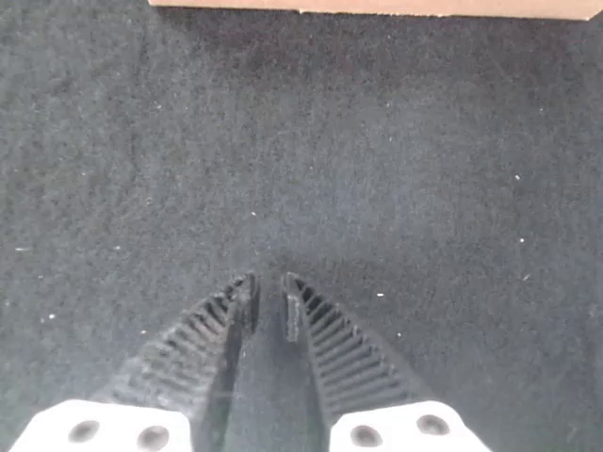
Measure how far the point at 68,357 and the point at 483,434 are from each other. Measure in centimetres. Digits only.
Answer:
15.1
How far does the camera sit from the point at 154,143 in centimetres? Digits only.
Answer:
15.9
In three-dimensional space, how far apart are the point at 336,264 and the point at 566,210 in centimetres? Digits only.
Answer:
8.8
